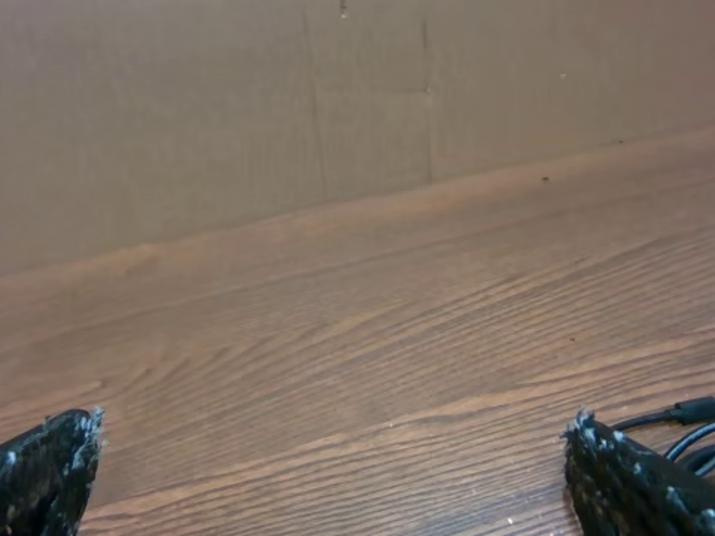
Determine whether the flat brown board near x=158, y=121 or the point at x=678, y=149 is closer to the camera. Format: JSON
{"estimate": "flat brown board near x=158, y=121"}
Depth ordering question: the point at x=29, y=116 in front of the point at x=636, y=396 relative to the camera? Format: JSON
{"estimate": false}
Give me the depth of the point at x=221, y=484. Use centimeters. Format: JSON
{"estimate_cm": 28.4}
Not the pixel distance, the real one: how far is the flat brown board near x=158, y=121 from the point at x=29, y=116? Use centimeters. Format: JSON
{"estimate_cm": 13.1}
